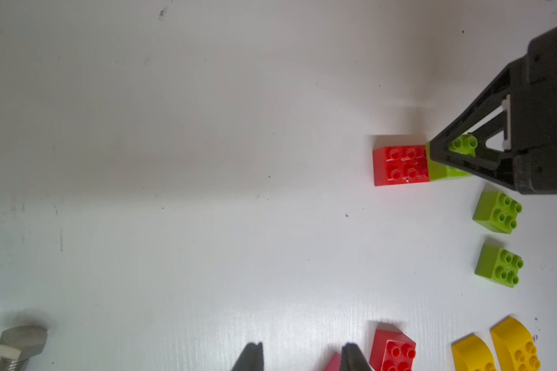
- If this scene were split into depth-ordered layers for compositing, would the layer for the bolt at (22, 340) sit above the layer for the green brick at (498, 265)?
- yes
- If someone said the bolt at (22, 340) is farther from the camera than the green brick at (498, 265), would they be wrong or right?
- wrong
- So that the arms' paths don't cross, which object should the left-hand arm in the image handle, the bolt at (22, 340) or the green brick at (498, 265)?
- the bolt
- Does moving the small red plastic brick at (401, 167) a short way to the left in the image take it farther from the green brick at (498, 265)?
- yes
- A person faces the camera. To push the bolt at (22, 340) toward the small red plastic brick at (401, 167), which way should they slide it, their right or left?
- left
